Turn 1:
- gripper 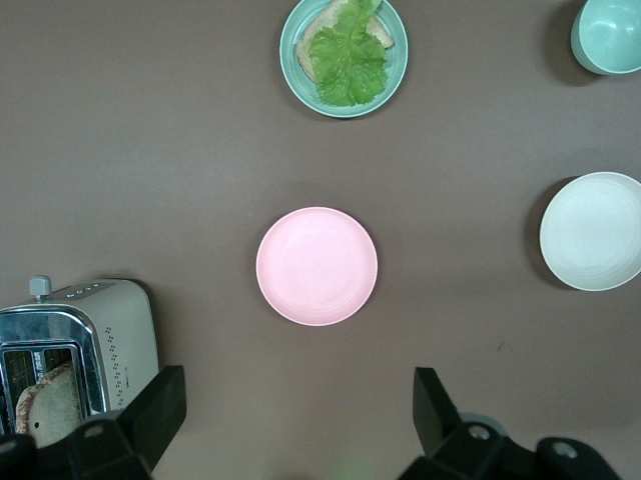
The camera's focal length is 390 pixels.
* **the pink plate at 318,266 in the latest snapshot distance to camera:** 661 millimeters
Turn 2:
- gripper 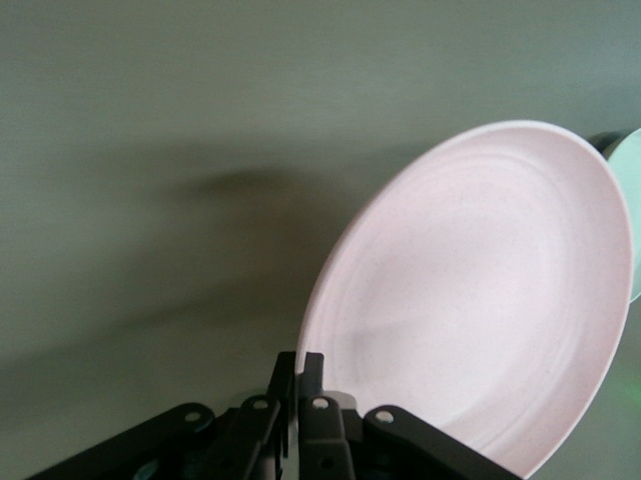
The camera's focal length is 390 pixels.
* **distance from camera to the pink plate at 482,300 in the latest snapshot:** 220 millimeters
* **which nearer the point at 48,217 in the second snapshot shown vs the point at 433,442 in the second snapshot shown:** The point at 433,442 in the second snapshot shown
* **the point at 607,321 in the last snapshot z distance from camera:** 224 millimeters
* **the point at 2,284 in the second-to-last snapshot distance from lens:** 665 millimeters
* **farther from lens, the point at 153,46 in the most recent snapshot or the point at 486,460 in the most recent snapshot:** The point at 153,46 in the most recent snapshot
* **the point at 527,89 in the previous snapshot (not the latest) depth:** 626 millimeters
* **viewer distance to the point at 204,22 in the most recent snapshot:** 204 millimeters
